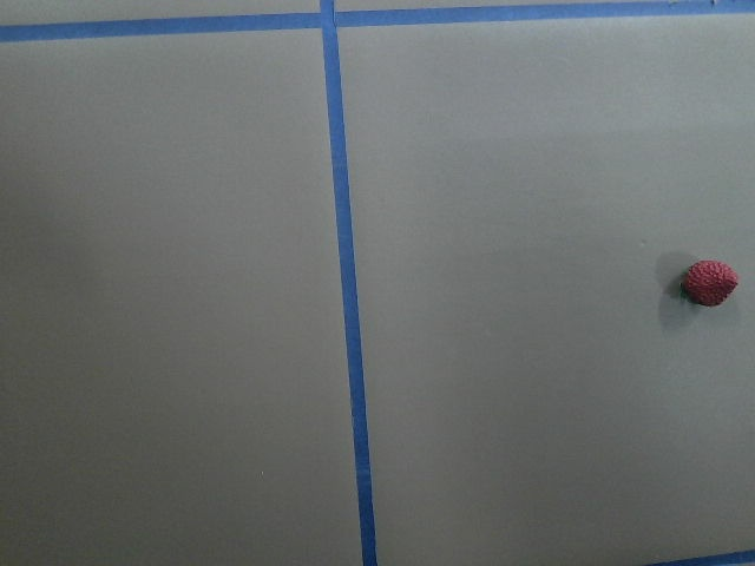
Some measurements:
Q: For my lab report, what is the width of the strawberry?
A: roughly 3.1 centimetres
